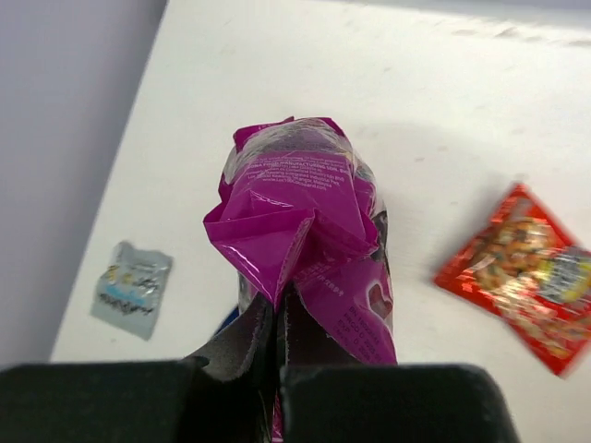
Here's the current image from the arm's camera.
the surface at column 407, row 185 camera distance: 385 mm
camera depth of the surface at column 490, row 60: 384 mm
range delta the surface at column 159, row 34 minus the surface at column 396, row 161: 90 mm
the surface at column 159, row 34 to the surface at column 396, row 161 dist: 362 mm
estimated depth of the surface at column 30, row 355: 481 mm
the surface at column 299, row 22 depth (from camera): 438 mm
real distance the surface at column 490, row 60 to the surface at column 299, row 22: 225 mm
